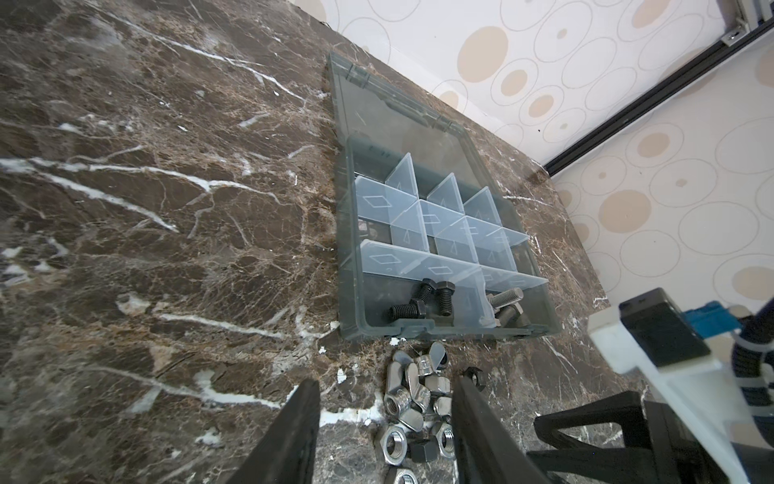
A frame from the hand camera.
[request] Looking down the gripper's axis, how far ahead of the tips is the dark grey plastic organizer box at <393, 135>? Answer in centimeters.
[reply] roughly 39 centimeters
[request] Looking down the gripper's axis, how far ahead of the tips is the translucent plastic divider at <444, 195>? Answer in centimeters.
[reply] roughly 29 centimeters
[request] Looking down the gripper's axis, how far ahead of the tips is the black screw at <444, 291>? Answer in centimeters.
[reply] roughly 19 centimeters
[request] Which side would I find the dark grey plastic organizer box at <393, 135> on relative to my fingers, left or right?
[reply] right
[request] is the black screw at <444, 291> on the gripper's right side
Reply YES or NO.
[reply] YES
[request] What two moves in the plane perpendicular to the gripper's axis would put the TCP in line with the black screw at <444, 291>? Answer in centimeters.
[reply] 7 centimeters right and 10 centimeters down
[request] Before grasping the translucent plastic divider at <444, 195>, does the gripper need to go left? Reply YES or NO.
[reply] NO
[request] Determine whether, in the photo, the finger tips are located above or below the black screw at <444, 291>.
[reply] below
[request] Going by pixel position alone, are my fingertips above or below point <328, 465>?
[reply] above
